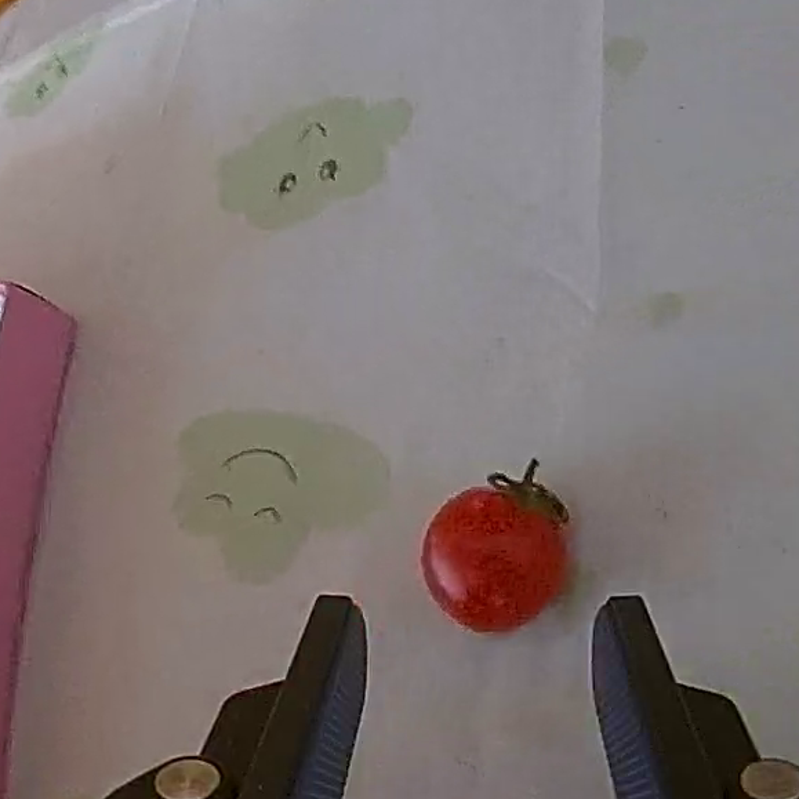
Panning which way, right or left, would be sensible if you want the tray at (0,398) centred in the shot?
A) right
B) left
Answer: B)
Which side, left or right, should the arm veer to deliberately nudge the tray at (0,398)?
A) left
B) right
Answer: A)
